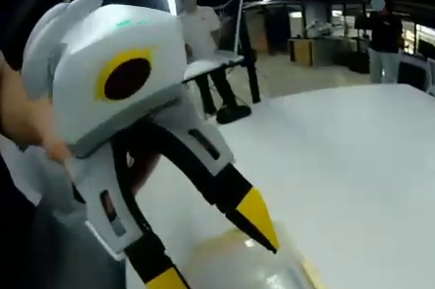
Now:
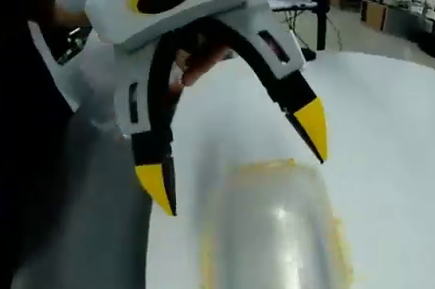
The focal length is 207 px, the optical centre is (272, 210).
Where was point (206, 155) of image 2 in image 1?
[169, 239]
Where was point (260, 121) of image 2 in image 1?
hidden
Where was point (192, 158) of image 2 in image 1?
hidden
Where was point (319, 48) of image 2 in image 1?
[254, 100]
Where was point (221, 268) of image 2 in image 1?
out of view
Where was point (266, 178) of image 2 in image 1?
[231, 248]
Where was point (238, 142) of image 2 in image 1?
[195, 218]
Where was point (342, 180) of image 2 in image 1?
[306, 227]
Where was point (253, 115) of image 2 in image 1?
hidden
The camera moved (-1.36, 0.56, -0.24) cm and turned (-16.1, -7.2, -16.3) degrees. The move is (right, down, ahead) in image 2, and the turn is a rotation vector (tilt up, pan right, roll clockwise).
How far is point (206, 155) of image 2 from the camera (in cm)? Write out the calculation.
Same point in image 1: (169, 239)
Lens distortion: too large to triangulate
Estimated depth ≈ 30.1 cm
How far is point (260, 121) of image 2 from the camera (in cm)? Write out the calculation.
Same point in image 1: hidden, so can't triangulate
Estimated depth ≈ 32.5 cm
